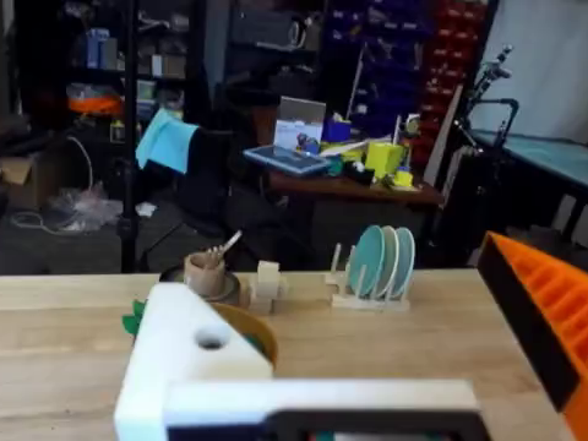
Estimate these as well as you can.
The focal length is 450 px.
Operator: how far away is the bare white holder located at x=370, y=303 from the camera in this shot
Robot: 28.2 in
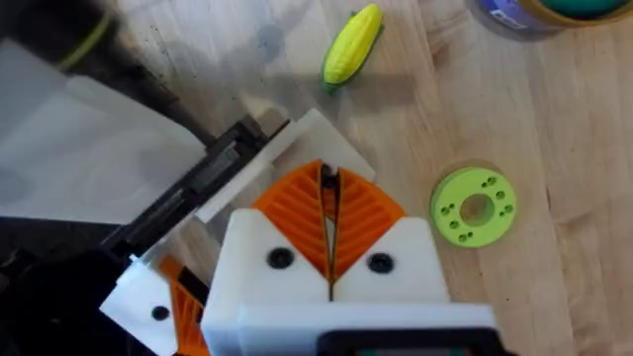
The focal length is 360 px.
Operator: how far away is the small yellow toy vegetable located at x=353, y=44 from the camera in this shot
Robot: 13.2 in
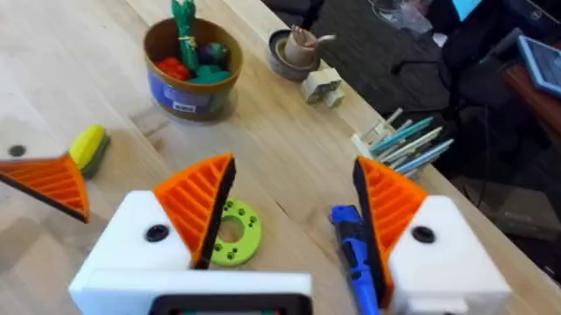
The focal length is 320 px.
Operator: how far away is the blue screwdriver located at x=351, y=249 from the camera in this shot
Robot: 17.9 in
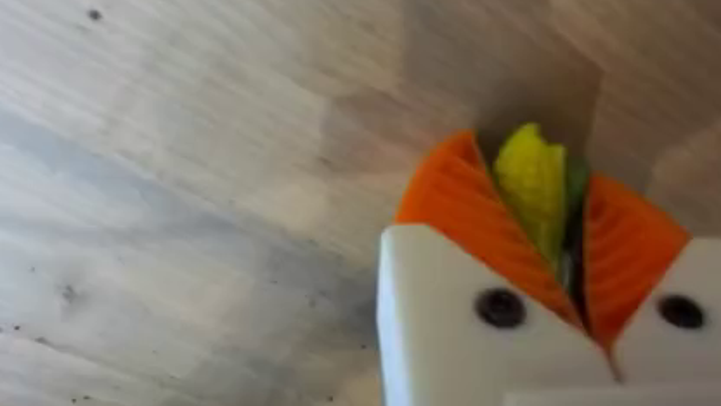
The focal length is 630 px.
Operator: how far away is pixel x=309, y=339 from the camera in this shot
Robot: 9.3 in
